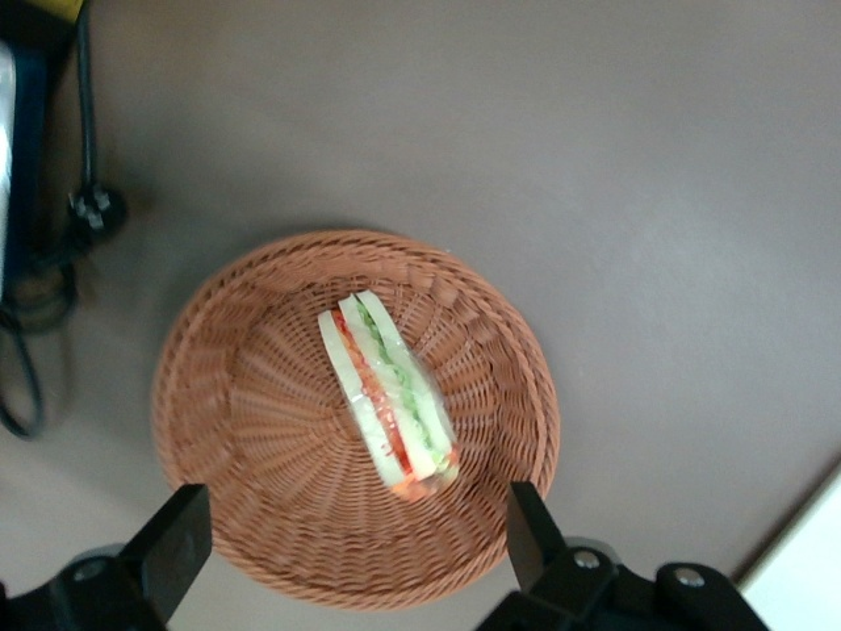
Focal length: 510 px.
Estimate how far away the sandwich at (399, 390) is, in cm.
32.2
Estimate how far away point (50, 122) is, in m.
0.378
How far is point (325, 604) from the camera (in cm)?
40.0
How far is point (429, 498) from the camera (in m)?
0.419
